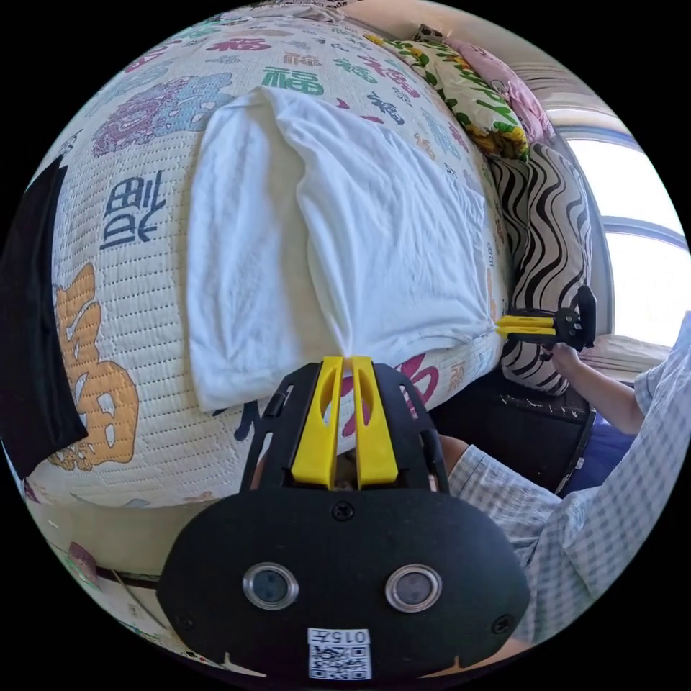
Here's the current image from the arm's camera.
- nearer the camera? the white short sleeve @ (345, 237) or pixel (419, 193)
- The white short sleeve @ (345, 237)
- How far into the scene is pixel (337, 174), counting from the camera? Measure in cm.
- Approximately 14.1 cm
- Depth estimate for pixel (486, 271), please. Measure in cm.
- Approximately 38.0 cm
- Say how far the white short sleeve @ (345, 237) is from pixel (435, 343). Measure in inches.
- Approximately 6.8 in
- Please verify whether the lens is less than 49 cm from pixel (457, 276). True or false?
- True
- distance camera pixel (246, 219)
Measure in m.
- Approximately 0.121 m
